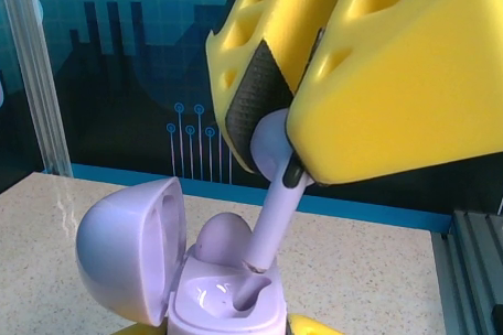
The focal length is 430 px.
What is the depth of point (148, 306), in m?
0.074
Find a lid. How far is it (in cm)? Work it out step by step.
Position in the image: (132, 231)
Endpoints: (131, 186), (131, 320)
Span in the image = 320 - 186 = 134 px
Real span: about 2.5 cm
Depth = focal length * real span / span in the image = 430 * 2.5 / 134 = 8.0 cm
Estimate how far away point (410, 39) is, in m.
0.062
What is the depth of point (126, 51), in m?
0.722
